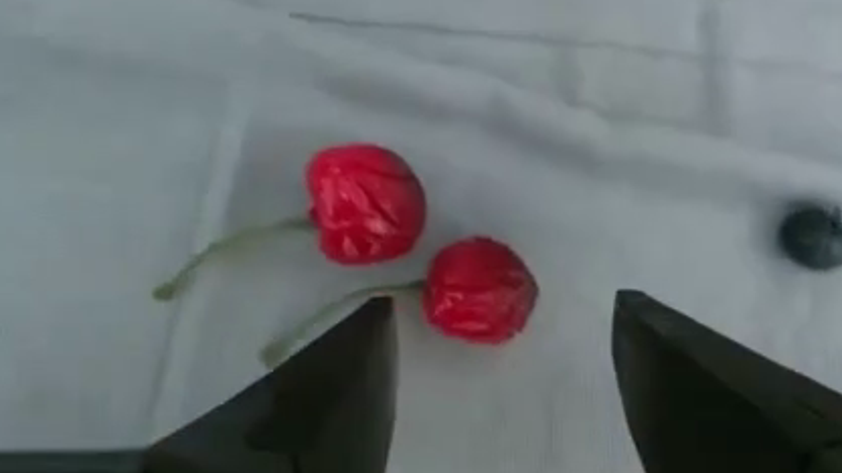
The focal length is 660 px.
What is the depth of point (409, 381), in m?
0.133
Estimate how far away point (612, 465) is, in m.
0.141
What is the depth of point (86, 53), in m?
0.121
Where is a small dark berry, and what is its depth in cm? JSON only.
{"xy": [816, 235], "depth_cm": 14.7}
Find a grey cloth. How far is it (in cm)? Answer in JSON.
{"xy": [33, 142], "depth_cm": 12.1}
